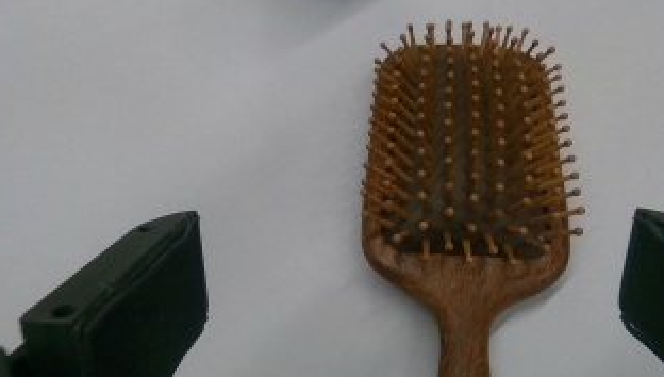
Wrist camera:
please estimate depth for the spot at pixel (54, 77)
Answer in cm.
27.3 centimeters
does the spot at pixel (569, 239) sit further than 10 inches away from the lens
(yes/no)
No
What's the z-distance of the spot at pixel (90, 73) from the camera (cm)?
27.3 centimeters
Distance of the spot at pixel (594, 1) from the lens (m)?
0.262 meters
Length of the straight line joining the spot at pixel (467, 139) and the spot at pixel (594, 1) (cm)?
14.5 centimeters
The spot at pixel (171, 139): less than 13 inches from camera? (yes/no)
Yes
